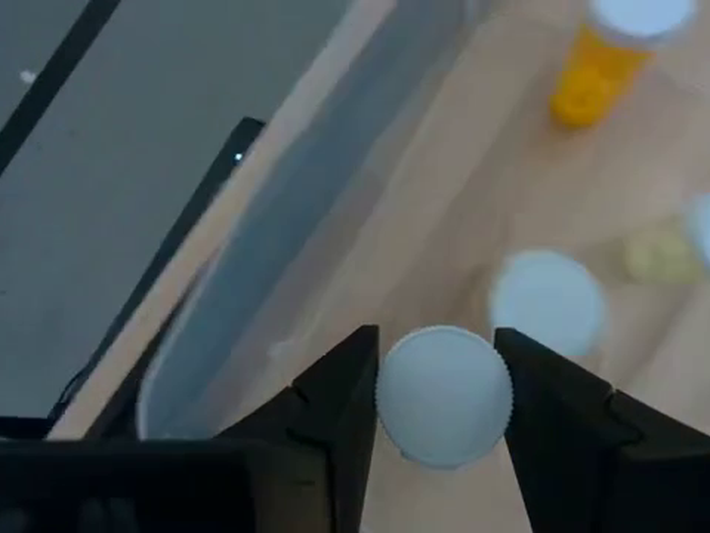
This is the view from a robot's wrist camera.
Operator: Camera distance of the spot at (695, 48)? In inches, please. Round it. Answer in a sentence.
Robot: The depth of the spot at (695, 48) is 6 inches.
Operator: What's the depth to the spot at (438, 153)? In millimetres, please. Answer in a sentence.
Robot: In camera coordinates, the spot at (438, 153) has a depth of 174 millimetres.
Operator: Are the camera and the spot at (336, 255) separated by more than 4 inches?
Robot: yes
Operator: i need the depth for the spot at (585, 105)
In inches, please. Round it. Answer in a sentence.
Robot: The distance from the camera to the spot at (585, 105) is 6 inches.
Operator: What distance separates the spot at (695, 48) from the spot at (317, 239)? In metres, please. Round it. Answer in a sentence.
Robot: As the crow flies, the spot at (695, 48) to the spot at (317, 239) is 0.15 metres.
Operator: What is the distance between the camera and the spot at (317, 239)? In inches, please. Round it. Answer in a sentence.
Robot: The spot at (317, 239) is at a depth of 7 inches.
